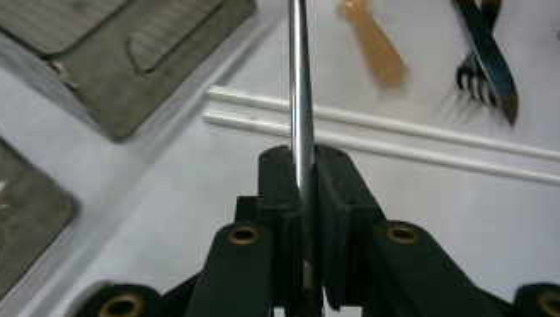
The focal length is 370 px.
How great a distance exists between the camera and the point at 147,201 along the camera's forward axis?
8.18 inches

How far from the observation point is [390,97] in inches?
9.31

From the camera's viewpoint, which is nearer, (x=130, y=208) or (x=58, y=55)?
(x=58, y=55)

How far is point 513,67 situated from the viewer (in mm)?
245

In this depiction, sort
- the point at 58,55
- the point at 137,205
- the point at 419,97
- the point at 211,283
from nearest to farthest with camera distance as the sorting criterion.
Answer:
1. the point at 211,283
2. the point at 58,55
3. the point at 137,205
4. the point at 419,97

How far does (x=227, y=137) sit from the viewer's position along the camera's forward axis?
0.227 m

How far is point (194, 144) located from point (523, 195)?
0.187 metres

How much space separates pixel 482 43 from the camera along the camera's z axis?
0.807 feet

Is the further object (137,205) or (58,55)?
(137,205)

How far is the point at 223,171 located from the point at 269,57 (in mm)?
93

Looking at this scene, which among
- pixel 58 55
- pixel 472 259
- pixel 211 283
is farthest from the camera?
pixel 472 259

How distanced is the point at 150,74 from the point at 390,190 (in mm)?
153

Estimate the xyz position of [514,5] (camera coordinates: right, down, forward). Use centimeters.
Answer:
(17.4, -11.3, 27.3)

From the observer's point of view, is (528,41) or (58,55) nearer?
(58,55)

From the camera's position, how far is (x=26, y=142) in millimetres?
230

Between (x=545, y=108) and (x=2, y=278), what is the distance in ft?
1.032

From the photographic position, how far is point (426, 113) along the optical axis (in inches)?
9.04

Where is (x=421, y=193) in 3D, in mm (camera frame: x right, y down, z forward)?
(77, 19, 204)

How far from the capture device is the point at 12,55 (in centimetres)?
19.9

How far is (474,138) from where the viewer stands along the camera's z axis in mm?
218

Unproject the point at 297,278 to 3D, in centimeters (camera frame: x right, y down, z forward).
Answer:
(0.3, 2.5, 7.6)

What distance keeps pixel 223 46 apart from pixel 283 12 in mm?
55
